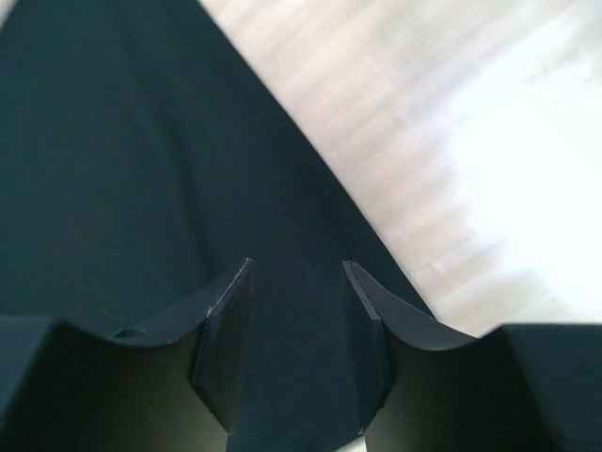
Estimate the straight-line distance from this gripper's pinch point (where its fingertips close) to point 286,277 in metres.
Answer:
0.11

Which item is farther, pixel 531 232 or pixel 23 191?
pixel 23 191

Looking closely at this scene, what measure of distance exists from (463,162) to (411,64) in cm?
6.5

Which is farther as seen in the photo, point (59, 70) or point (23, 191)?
point (23, 191)

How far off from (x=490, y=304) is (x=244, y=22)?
0.783ft

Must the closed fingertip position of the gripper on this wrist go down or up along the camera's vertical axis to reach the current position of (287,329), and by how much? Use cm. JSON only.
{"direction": "down", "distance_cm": 5.6}

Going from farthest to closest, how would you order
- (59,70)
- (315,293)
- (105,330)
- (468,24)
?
(105,330) → (59,70) → (315,293) → (468,24)

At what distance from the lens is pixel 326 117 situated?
23.5cm

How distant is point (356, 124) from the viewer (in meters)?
0.23

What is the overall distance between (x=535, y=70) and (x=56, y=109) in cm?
33.8

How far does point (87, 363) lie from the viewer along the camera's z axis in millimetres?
42

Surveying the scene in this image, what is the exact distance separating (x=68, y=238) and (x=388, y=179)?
269mm

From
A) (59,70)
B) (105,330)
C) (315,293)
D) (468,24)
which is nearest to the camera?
(468,24)

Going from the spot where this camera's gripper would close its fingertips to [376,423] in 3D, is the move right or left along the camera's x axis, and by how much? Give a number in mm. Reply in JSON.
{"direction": "right", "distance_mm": 20}

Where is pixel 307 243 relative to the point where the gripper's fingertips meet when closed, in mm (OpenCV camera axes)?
(6, -6, 101)

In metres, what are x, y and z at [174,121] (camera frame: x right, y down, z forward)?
(-0.092, -0.074, 0.263)

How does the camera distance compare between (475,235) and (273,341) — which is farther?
(273,341)

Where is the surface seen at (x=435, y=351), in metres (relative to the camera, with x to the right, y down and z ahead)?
(0.017, 0.016, 0.046)

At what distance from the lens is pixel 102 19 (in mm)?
268

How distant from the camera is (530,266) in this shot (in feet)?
0.70

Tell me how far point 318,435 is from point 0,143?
35.8 centimetres

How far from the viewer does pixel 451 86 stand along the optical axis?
0.21 meters

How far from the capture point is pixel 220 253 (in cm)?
27.0

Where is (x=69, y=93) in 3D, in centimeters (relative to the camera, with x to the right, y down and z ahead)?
(-18.4, -10.4, 28.7)

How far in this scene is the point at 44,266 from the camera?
32.3cm

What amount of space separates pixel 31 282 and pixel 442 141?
1.188 ft

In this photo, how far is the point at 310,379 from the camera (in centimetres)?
26.5
